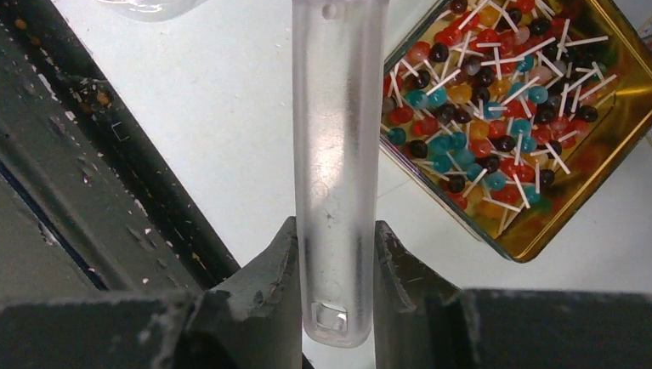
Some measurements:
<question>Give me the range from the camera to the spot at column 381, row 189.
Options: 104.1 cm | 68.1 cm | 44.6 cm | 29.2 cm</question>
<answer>29.2 cm</answer>
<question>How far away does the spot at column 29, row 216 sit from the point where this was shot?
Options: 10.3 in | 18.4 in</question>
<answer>10.3 in</answer>
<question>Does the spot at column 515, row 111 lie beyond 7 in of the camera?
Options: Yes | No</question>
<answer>Yes</answer>
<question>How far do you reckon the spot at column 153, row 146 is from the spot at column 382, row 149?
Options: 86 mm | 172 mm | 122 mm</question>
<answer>172 mm</answer>
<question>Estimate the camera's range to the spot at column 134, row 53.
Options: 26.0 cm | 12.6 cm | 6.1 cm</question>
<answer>26.0 cm</answer>
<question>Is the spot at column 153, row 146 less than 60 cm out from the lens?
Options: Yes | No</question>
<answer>Yes</answer>
